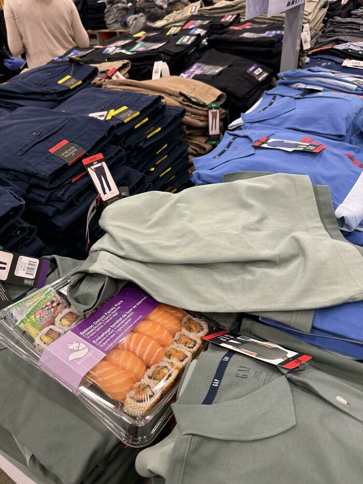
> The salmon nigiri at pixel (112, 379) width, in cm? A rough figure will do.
4
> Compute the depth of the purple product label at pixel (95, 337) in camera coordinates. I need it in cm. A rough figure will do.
62
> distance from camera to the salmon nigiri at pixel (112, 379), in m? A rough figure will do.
0.59
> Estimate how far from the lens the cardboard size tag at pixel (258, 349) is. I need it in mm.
590
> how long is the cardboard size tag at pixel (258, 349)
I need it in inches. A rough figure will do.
5
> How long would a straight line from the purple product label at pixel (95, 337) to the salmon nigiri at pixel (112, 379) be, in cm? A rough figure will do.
6
